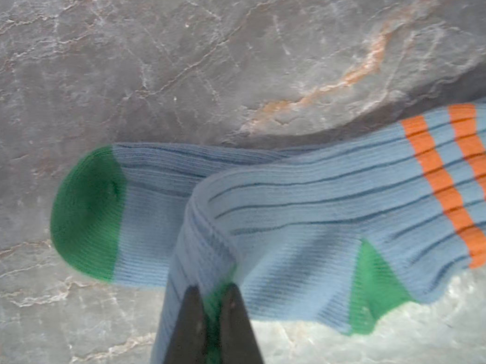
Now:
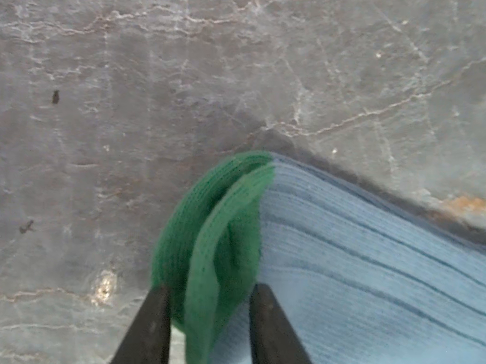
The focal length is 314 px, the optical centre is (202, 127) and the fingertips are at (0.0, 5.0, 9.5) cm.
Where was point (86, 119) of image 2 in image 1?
[14, 127]
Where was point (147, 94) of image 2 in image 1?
[47, 99]
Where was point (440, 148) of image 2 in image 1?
[245, 74]
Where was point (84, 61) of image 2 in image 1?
[4, 90]
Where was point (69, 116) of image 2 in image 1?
[4, 128]
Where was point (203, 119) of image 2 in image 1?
[85, 104]
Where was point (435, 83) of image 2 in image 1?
[229, 31]
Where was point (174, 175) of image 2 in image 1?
[77, 146]
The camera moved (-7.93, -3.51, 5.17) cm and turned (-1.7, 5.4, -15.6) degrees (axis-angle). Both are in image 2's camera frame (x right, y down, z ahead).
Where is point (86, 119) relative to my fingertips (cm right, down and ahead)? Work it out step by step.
Match in image 1: (14, 127)
Lens distortion: small
With the camera's turn undone = (14, 127) rotated by (1.7, -5.4, 15.6) degrees = (-20, 59)
Shift in x = -20 − 86 = -106 px
Pixels from centre = -20 − 202 = -222 px
Depth = (focal length × move right − pixels from centre × move ahead) ÷ shift = (314 × (-7.93) − (-222) × 5.17) ÷ (-106) = (-2490.02 − (-1147.74)) ÷ (-106) = -1342.28 ÷ (-106) = 12.7 cm
Right of the camera = (x − centre x) × depth ÷ focal length = (86 − 202) × 12.7 ÷ 314 = -4.7 cm
Down from the camera = (y − centre y) × depth ÷ focal length = (119 − 127) × 12.7 ÷ 314 = -0.3 cm
From the fingertips = (right, down, depth) − fingertips = (-4.7, -0.3, 12.7) − (0.0, 5.0, 9.5) = (-4.7, -5.3, 3.2) cm
If I closed now, would that point be between the fingertips? no
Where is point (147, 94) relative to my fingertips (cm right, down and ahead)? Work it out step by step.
Match in image 1: (47, 99)
Lens distortion: small
With the camera's turn undone = (47, 99) rotated by (1.7, -5.4, 15.6) degrees = (23, 41)
Shift in x = 23 − 147 = -124 px
Pixels from centre = 23 − 202 = -179 px
Depth = (focal length × move right − pixels from centre × move ahead) ÷ shift = (314 × (-7.93) − (-179) × 5.17) ÷ (-124) = (-2490.02 − (-925.43)) ÷ (-124) = -1564.59 ÷ (-124) = 12.6 cm
Right of the camera = (x − centre x) × depth ÷ focal length = (147 − 202) × 12.6 ÷ 314 = -2.2 cm
Down from the camera = (y − centre y) × depth ÷ focal length = (94 − 127) × 12.6 ÷ 314 = -1.3 cm
From the fingertips = (right, down, depth) − fingertips = (-2.2, -1.3, 12.6) − (0.0, 5.0, 9.5) = (-2.2, -6.3, 3.1) cm
If I closed now, would that point be between the fingertips? no
